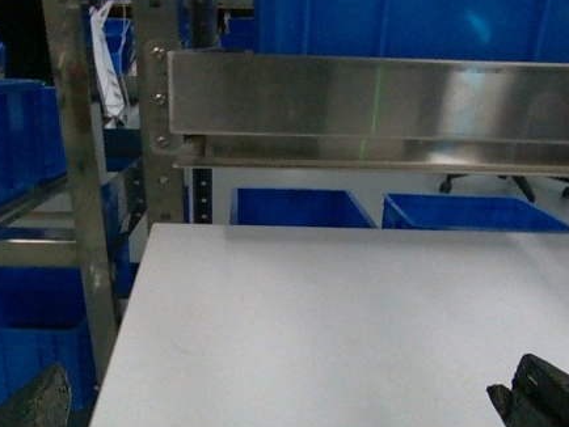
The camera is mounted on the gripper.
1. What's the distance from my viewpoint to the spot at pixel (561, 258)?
Close to 554 millimeters.
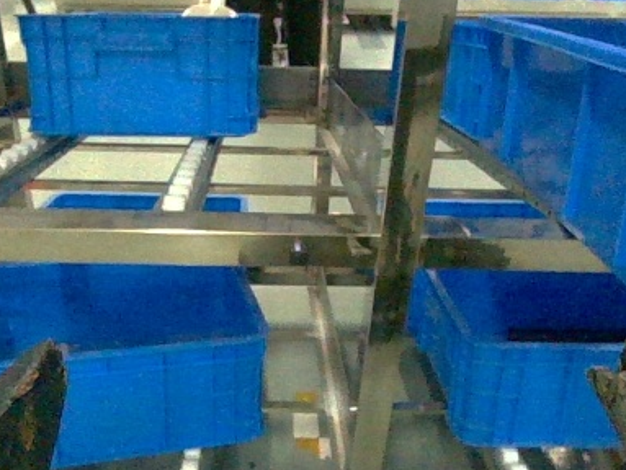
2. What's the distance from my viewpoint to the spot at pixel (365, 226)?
Close to 646 millimeters.
